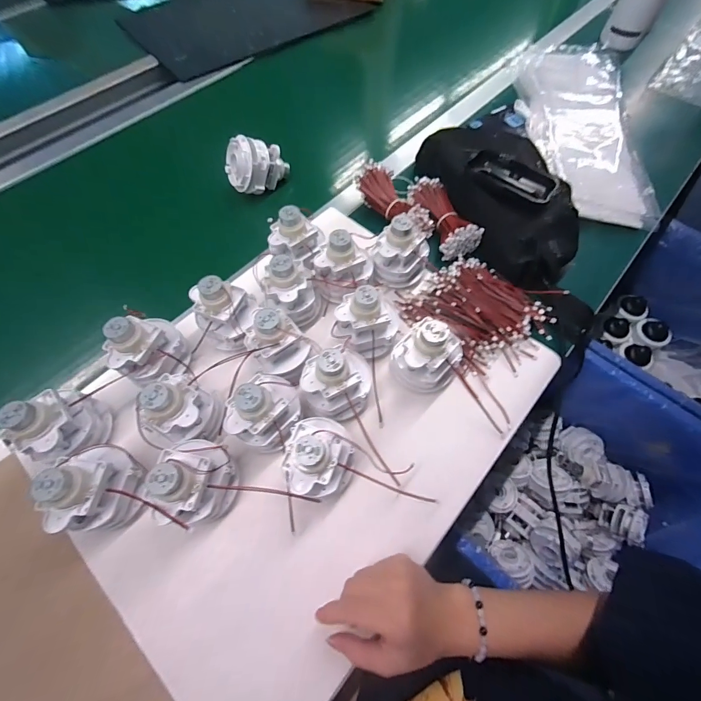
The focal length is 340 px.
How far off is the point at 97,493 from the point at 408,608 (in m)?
0.263

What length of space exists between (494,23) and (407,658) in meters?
2.363

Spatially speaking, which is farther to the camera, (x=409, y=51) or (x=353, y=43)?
(x=409, y=51)

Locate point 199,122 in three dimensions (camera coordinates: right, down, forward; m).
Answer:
(-0.338, -0.512, 0.757)

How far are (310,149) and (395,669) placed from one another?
3.842 ft

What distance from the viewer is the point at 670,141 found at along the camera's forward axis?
0.620 meters

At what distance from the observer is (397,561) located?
0.287 m

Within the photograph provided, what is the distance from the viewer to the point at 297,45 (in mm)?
858

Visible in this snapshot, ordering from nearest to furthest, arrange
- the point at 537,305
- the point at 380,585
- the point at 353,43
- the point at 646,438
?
the point at 380,585, the point at 537,305, the point at 646,438, the point at 353,43

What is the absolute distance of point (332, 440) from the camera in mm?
300

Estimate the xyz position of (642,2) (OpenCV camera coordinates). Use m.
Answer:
(0.571, -0.679, 0.660)

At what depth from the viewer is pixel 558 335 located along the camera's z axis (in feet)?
1.317

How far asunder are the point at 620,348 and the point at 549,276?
580 millimetres

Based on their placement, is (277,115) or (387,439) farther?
(277,115)

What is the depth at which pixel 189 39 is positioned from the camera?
741mm

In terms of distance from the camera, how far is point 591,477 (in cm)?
65.8

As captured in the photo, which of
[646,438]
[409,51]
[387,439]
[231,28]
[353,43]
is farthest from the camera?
[409,51]

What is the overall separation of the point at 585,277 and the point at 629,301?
489 mm

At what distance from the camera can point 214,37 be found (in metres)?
0.748

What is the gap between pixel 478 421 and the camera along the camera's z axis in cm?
36.7

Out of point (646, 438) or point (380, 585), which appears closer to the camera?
point (380, 585)

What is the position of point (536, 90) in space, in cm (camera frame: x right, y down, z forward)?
(33.1, -46.3, 60.2)

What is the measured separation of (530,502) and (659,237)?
0.647 meters
